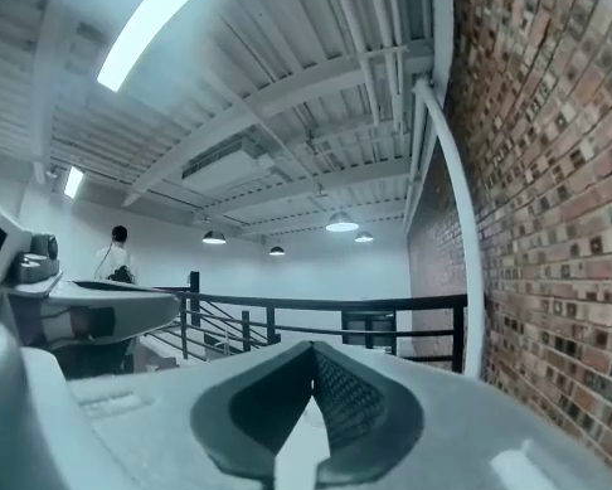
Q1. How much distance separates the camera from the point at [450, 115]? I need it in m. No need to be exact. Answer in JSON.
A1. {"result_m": 1.0}

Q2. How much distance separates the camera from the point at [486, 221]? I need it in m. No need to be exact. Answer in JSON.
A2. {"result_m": 0.8}

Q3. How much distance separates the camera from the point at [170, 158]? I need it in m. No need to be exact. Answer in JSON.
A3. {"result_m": 2.3}

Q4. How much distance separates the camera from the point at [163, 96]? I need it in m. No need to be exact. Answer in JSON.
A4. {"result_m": 1.5}

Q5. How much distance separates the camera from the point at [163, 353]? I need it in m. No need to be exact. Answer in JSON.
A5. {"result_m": 2.1}

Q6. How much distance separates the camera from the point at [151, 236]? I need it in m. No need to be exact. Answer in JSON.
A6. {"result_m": 4.0}

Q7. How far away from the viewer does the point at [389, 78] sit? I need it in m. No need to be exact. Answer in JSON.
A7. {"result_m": 1.1}

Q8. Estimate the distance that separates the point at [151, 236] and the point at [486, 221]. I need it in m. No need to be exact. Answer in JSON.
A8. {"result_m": 5.8}

